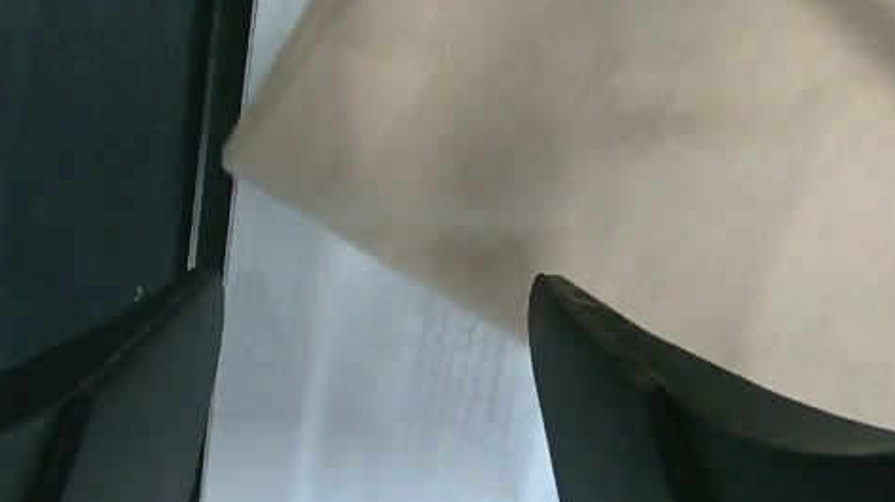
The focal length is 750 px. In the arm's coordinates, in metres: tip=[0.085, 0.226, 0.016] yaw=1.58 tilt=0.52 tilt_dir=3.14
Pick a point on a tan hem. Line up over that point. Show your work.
Tan hem: pixel (696, 82)
Spot straight below the gripper: (374, 251)
Gap right in the picture ≈ 0.065 m
Gap up in the picture ≈ 0.038 m
Picture right, in the arm's axes = (cos(yaw), sin(yaw)) = (cos(1.58), sin(1.58)) = (-0.009, 1.000)
Picture up, in the arm's axes = (-sin(yaw), cos(yaw)) = (-1.000, -0.009)
Move = gap right × picture right + gap up × picture up = 0.065 × (-0.009, 1.000) + 0.038 × (-1.000, -0.009) = (-0.039, 0.065) m
New position = tip + move = (0.085, 0.226) + (-0.039, 0.065) = (0.046, 0.291) m
Distance to move = √((-0.039)² + 0.065²) = 0.076 m
Already lined up (within 0.02 m)? 0.076 ≥ 0.02, so no
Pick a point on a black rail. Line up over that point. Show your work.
Black rail: pixel (16, 25)
Spot straight below the gripper: (374, 251)
Gap right in the picture ≈ -0.072 m
Gap up in the picture ≈ 0.049 m
Picture right, in the arm's axes = (cos(yaw), sin(yaw)) = (cos(1.58), sin(1.58)) = (-0.009, 1.000)
Picture up, in the arm's axes = (-sin(yaw), cos(yaw)) = (-1.000, -0.009)
Move = gap right × picture right + gap up × picture up = -0.072 × (-0.009, 1.000) + 0.049 × (-1.000, -0.009) = (-0.048, -0.072) m
New position = tip + move = (0.085, 0.226) + (-0.048, -0.072) = (0.037, 0.154) m
Distance to move = √((-0.048)² + (-0.072)²) = 0.087 m
Already lined up (within 0.02 m)? 0.087 ≥ 0.02, so no
